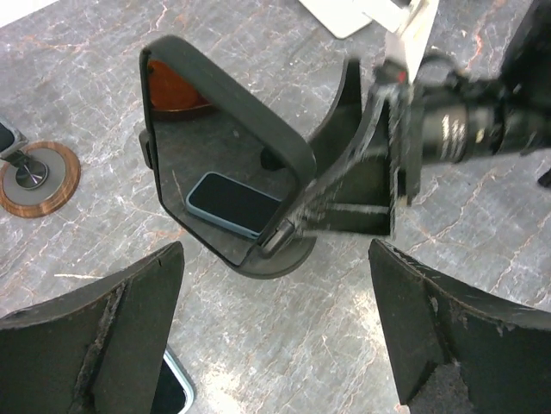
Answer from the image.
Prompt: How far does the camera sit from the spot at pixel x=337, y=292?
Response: 33.5 cm.

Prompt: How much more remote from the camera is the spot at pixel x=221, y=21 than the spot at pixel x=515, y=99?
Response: 24.0 cm.

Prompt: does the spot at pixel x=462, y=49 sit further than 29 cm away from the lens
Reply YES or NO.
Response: YES.

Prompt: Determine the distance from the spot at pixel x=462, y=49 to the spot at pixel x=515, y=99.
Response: 26.4 cm.

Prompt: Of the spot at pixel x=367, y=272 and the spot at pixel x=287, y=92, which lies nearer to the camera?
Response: The spot at pixel x=367, y=272.

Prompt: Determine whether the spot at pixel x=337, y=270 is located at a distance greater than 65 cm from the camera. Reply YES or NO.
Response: NO.

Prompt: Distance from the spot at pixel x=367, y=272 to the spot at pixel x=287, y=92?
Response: 23.2 cm.

